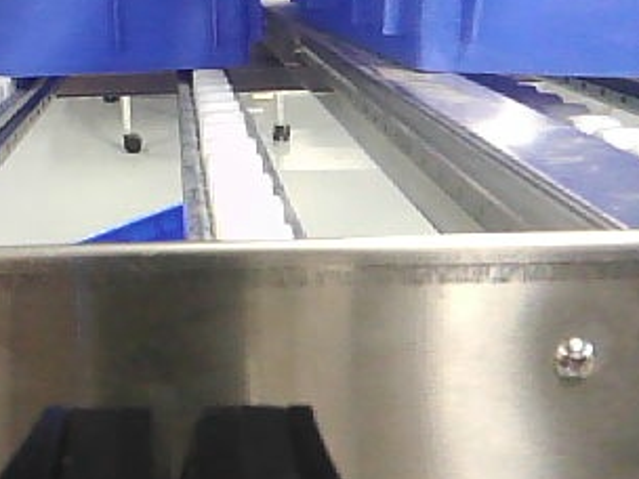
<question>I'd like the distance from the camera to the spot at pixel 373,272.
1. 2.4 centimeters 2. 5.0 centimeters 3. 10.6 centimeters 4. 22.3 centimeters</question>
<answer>4</answer>
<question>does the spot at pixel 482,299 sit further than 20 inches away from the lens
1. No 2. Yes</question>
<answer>1</answer>
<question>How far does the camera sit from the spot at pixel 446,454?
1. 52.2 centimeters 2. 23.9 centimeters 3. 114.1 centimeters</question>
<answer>2</answer>
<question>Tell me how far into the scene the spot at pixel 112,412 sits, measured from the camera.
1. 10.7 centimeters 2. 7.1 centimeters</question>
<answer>1</answer>
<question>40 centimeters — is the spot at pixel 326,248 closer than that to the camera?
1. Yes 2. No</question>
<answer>1</answer>
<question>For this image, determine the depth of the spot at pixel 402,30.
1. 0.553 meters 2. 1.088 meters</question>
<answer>1</answer>
